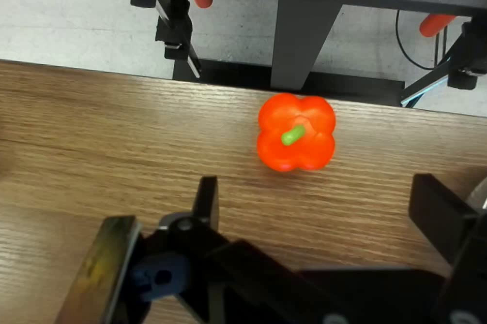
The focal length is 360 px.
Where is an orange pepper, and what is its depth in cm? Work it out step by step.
Pixel: (298, 133)
Endpoints: (260, 131), (331, 133)
Span in the image = √((331 - 260)² + (133 - 131)²) = 71 px
Real span ≈ 4.0 cm
Distance = focal length × real span / span in the image = 360 × 4.0 / 71 = 20.3 cm
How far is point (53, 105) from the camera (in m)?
0.269
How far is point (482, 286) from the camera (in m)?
0.080
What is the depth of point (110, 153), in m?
0.266
